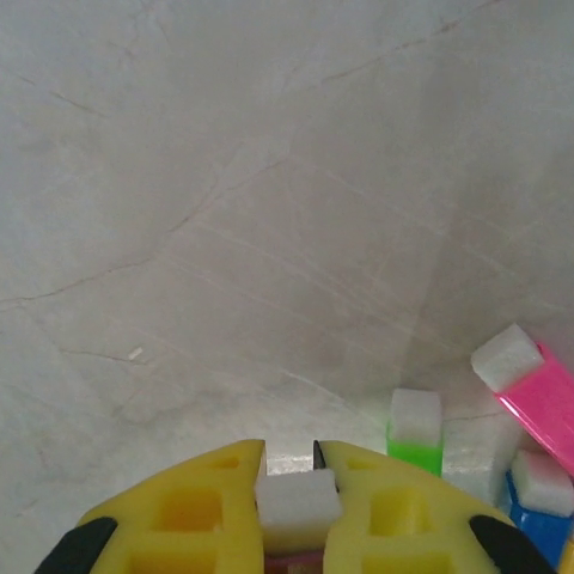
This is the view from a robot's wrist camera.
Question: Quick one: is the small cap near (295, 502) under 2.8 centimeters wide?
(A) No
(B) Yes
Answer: B

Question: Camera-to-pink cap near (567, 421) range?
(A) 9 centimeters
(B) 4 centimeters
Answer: A

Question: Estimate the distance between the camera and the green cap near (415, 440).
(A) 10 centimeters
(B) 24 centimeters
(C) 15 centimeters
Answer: A

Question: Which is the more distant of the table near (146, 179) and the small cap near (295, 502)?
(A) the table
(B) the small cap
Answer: A

